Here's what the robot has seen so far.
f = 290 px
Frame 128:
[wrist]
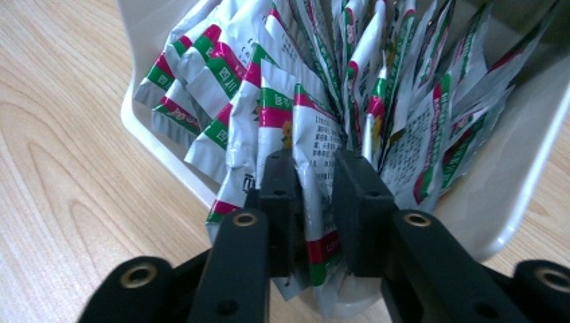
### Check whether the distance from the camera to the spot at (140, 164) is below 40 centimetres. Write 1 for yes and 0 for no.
1

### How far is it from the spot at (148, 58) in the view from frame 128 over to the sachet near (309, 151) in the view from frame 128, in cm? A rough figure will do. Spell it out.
Nine centimetres.

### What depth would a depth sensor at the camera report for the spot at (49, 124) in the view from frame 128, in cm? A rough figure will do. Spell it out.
Eighteen centimetres.

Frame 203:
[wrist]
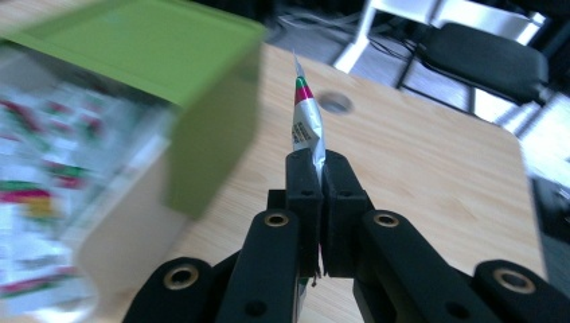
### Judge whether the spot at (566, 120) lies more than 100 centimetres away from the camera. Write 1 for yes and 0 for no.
1

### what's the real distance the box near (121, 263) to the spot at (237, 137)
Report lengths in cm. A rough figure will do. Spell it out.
Fourteen centimetres.

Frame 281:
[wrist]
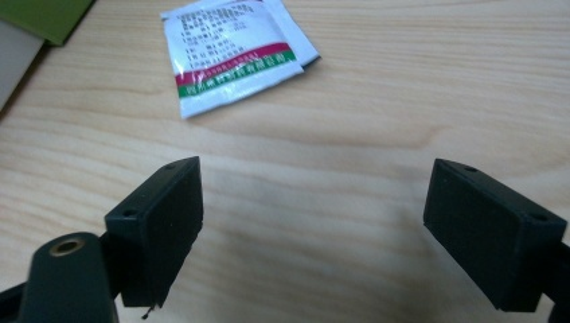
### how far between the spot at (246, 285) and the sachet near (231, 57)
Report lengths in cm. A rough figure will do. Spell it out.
Eleven centimetres.

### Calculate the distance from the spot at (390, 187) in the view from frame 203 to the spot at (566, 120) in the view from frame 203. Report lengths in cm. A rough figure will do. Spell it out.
One hundred seventy-eight centimetres.

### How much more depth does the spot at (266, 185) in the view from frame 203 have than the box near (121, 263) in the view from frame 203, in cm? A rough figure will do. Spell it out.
Thirteen centimetres.

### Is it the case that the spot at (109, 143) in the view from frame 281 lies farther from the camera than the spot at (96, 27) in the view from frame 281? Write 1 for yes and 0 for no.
0

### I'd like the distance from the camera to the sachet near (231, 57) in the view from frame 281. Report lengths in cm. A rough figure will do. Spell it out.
Fifteen centimetres.

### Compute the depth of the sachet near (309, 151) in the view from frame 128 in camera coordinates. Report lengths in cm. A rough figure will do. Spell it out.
Eight centimetres.

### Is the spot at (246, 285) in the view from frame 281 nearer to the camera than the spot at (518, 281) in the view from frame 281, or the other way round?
The spot at (518, 281) in the view from frame 281.

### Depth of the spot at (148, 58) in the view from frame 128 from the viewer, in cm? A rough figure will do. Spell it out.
Thirteen centimetres.

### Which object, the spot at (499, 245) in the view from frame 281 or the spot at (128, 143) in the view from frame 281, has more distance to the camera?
The spot at (128, 143) in the view from frame 281.

